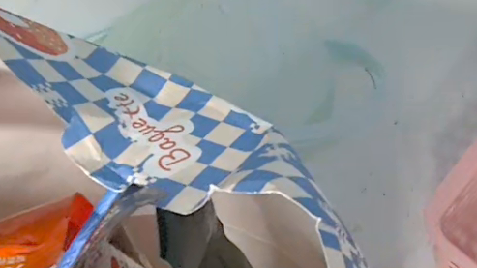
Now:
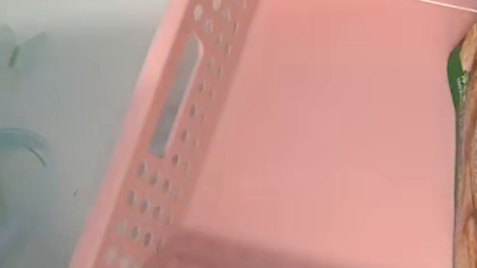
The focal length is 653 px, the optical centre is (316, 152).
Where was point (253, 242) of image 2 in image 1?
out of view
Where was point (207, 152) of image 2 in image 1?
out of view
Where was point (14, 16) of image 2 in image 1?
out of view
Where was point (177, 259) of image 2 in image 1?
out of view
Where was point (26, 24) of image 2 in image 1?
out of view
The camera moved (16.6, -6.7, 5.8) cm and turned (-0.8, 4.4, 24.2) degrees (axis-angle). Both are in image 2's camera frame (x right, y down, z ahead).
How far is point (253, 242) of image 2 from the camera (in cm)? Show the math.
Same point in image 1: out of view, so can't triangulate
Depth ≈ 40.0 cm
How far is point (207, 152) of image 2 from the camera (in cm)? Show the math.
Same point in image 1: out of view, so can't triangulate
Depth ≈ 41.9 cm
